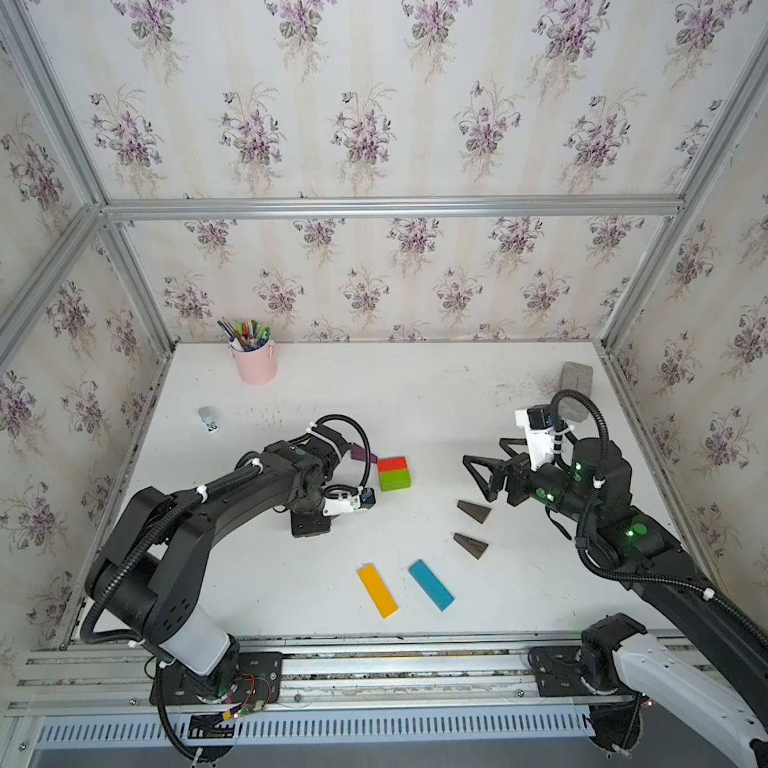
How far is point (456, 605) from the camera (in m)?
0.821
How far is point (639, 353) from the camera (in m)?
1.177
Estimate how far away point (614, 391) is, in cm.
115.4
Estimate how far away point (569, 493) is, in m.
0.638
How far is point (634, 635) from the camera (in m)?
0.650
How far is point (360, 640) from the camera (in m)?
0.799
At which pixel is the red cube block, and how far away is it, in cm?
(388, 464), 97.1 cm
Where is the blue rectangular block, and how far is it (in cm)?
(436, 592), 82.7 cm
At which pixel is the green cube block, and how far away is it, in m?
(391, 480), 0.954 m
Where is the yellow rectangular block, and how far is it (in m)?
(375, 586), 0.837 m
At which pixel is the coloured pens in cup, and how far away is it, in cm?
(249, 336), 107.2 cm
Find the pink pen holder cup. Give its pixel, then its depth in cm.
(256, 367), 109.9 cm
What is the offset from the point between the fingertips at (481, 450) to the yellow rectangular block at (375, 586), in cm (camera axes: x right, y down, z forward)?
-17.4, 25.4, 7.3
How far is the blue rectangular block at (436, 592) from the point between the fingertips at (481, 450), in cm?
27.7
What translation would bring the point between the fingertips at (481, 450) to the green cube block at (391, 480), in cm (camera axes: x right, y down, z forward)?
-14.2, 8.8, 19.1
